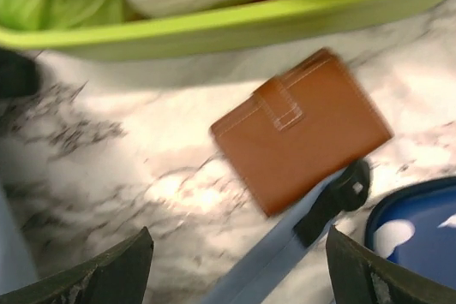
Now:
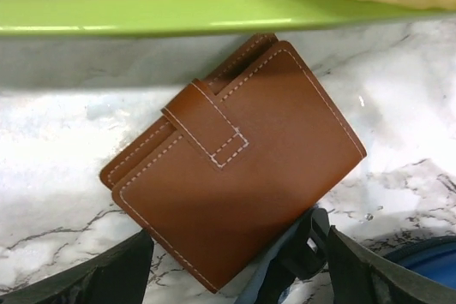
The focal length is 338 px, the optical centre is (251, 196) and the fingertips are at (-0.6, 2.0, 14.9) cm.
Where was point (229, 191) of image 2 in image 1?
[287, 144]
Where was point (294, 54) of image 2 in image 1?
[338, 62]
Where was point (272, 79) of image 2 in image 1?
[321, 76]
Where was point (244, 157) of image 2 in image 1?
[298, 124]
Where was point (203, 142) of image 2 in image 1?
[272, 112]
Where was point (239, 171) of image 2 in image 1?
[293, 132]
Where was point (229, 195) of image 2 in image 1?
[287, 147]
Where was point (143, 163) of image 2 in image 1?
[233, 122]
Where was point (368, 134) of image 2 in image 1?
[397, 104]
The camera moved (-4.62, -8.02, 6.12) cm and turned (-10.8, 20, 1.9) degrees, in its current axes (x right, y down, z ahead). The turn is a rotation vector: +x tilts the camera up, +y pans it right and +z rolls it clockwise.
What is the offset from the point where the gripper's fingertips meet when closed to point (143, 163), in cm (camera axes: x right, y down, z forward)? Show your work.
Same point in image 1: (233, 122)
Lens distortion: small
With the camera's turn undone = (233, 122) rotated by (10.8, -20, -1.9) degrees = (97, 43)
Shift in y = 43 - 163 = -120 px
Pixels from centre = 43 - 196 = -153 px
Depth = (focal length × move down - pixels from centre × move ahead) / shift = (338 × (-8.02) - (-153) × 6.12) / (-120) = (-2710.76 - (-936.36)) / (-120) = -1774.4 / (-120) = 14.8 cm
Right of the camera = (x - centre x) × depth / focal length = (143 - 251) × 14.8 / 338 = -4.7 cm
Down from the camera = (y - centre y) × depth / focal length = (163 - 196) × 14.8 / 338 = -1.4 cm
From the fingertips = (right, down, depth) - fingertips = (-4.7, -1.4, 14.8) - (-0.6, 2.0, 14.9) = (-4.1, -3.4, -0.1) cm
Would closing now pinch that exact spot? no
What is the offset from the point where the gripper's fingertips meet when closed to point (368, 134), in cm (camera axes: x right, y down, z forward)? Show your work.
Same point in image 1: (397, 104)
Lens distortion: small
With the camera's turn undone = (397, 104) rotated by (10.8, -20, -1.9) degrees = (272, 39)
Shift in x = 272 - 368 = -96 px
Pixels from centre = 272 - 251 = 21 px
Depth = (focal length × move right - pixels from centre × move ahead) / shift = (338 × (-4.62) - 21 × 6.12) / (-96) = (-1561.56 - 128.52) / (-96) = -1690.08 / (-96) = 17.6 cm
Right of the camera = (x - centre x) × depth / focal length = (368 - 251) × 17.6 / 338 = 6.1 cm
Down from the camera = (y - centre y) × depth / focal length = (134 - 196) × 17.6 / 338 = -3.2 cm
From the fingertips = (right, down, depth) - fingertips = (6.1, -3.2, 17.6) - (-0.6, 2.0, 14.9) = (6.7, -5.2, 2.7) cm
Would closing now pinch that exact spot? no
